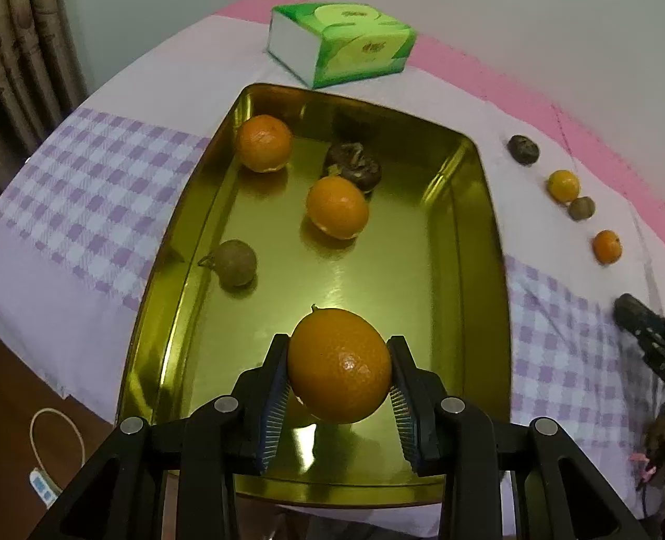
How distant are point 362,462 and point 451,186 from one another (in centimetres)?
21.5

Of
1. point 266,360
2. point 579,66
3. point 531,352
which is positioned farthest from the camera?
point 579,66

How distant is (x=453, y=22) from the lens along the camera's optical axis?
14.78 inches

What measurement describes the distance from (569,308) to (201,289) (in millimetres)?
290

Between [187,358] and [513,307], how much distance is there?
22.4 cm

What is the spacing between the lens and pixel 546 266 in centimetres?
23.9

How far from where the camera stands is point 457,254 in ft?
0.732

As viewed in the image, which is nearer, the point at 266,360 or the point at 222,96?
the point at 266,360

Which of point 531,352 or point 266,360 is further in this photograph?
point 531,352

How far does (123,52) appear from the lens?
22.45 inches

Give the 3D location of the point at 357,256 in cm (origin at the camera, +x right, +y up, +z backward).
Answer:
(1.6, 0.9, -20.6)

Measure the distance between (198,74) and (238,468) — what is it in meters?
0.339

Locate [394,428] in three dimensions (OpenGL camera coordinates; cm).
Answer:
(3.5, -9.0, -16.4)

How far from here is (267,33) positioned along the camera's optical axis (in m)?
0.324

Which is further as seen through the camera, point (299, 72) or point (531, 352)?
point (299, 72)

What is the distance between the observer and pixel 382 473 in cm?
15.1

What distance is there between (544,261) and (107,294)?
33.7 centimetres

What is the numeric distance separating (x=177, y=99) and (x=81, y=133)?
0.100 meters

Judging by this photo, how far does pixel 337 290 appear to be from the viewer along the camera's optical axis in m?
0.194

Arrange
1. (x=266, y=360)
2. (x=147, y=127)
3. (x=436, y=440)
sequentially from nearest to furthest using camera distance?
(x=436, y=440)
(x=266, y=360)
(x=147, y=127)

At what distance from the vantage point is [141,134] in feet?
0.715

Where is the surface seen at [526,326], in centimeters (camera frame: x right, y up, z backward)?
(14.7, -4.4, -21.0)

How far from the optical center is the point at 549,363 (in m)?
0.199
